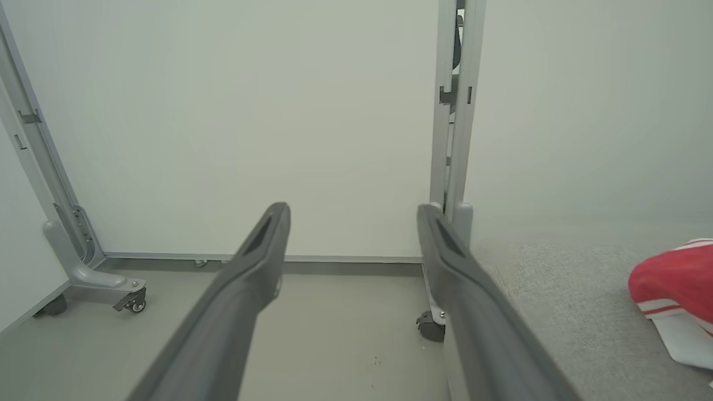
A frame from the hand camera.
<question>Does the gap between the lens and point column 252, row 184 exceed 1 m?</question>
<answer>no</answer>
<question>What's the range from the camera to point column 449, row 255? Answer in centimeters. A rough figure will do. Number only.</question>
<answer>9</answer>
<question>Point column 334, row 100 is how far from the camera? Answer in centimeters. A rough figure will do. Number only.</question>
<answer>68</answer>
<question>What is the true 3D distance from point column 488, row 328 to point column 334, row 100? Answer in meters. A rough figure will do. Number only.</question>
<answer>0.66</answer>
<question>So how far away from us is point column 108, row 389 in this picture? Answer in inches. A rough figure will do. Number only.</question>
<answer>24</answer>
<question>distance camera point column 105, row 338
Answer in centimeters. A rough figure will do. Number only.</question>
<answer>73</answer>
